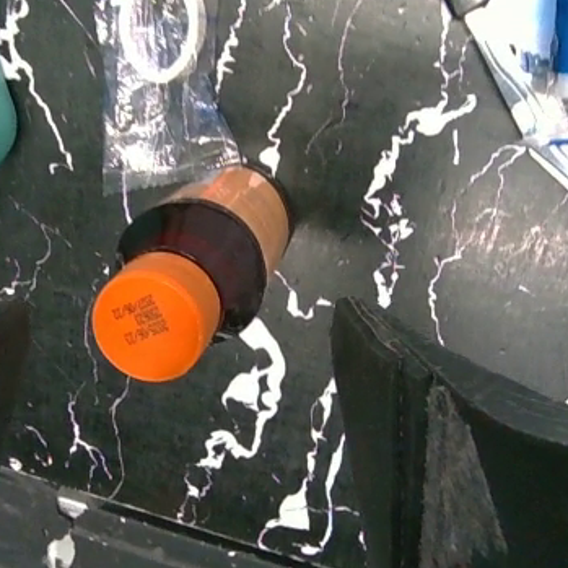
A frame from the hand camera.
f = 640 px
Operator: Along the approach direction, how far must the gripper still advance to reach the bottle at 200,254? No need to be exact.
Robot: 0.02 m
